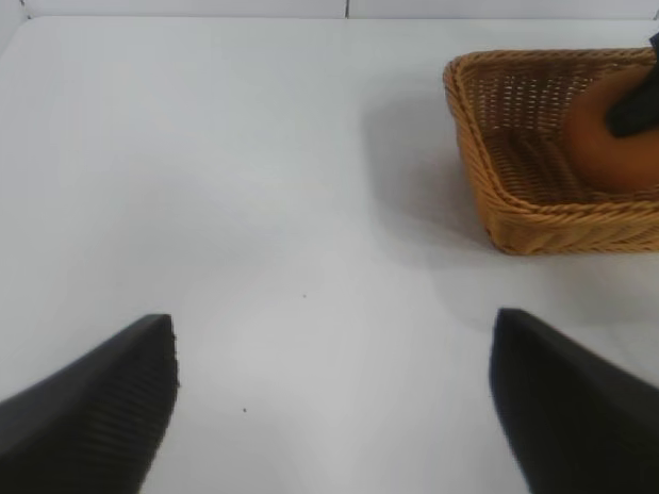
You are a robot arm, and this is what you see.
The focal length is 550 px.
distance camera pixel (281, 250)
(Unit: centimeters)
44.8
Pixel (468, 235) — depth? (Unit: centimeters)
46.0
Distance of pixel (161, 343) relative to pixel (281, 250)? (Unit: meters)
0.334
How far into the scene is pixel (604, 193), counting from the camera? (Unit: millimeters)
466
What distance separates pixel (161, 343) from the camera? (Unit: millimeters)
114
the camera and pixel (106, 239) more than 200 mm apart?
yes
